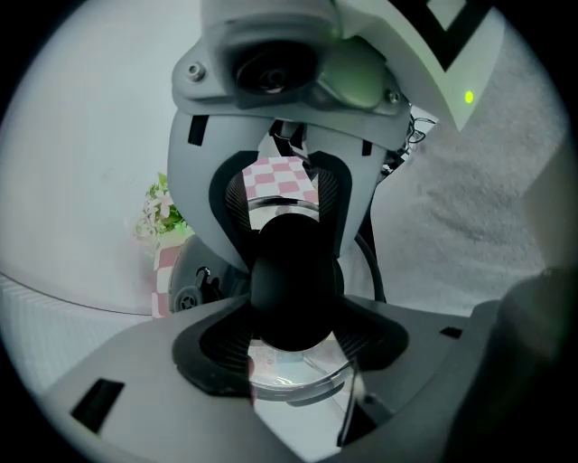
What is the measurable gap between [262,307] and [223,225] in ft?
0.188

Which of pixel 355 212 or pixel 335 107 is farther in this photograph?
pixel 355 212

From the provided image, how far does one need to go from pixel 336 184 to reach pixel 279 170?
53.3cm

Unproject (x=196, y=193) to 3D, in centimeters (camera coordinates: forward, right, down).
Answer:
(6.6, -5.2, -2.0)

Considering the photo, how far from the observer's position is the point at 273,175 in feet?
1.776

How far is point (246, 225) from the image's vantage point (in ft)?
0.359

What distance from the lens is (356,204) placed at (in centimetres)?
9.4

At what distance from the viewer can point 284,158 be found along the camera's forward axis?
0.622m

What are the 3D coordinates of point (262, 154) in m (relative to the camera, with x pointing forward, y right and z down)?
(1.000, -0.223, -0.597)

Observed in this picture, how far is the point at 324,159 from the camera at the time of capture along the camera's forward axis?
0.227 ft

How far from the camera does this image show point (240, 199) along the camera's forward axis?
103 millimetres

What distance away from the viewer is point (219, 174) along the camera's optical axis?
63 mm

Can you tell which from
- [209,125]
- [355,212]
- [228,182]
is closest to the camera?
[209,125]

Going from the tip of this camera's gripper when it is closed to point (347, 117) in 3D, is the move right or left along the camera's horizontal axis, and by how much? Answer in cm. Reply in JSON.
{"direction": "right", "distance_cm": 1.9}

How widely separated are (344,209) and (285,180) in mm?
479

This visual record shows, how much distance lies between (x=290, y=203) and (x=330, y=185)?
0.280 feet

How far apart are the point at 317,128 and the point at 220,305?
104 millimetres

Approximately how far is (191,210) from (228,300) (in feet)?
0.194

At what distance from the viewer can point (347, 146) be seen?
2.55 inches

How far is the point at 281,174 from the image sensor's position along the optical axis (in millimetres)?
554

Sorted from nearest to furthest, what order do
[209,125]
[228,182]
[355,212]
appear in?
[209,125], [228,182], [355,212]

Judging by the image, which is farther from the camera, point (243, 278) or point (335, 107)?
point (243, 278)

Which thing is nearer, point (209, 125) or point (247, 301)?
point (209, 125)

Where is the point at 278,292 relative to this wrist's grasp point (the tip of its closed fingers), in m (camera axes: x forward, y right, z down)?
(-0.030, -0.015, -0.014)

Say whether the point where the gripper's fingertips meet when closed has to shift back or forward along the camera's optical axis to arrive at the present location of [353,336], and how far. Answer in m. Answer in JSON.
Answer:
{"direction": "back", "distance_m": 0.054}

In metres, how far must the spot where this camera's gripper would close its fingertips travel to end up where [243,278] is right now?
0.048

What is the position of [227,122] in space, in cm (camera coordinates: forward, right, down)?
(4.9, -2.8, -4.7)
